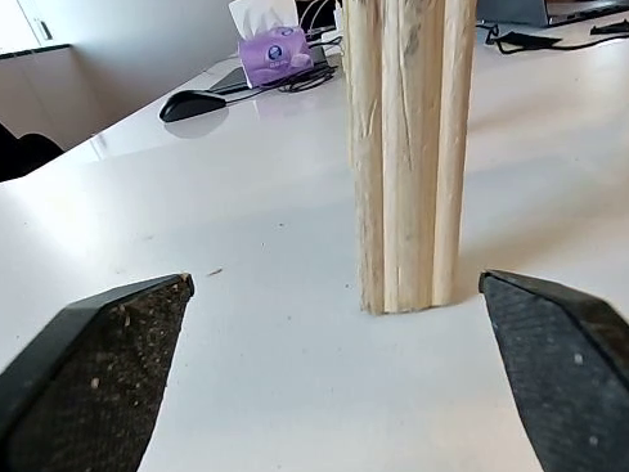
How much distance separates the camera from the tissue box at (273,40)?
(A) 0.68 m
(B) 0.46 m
(A)
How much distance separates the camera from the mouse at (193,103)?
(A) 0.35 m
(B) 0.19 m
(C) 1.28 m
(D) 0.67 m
(D)
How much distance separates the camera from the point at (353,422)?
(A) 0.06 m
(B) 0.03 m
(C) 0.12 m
(C)
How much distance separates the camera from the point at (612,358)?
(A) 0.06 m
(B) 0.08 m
(A)
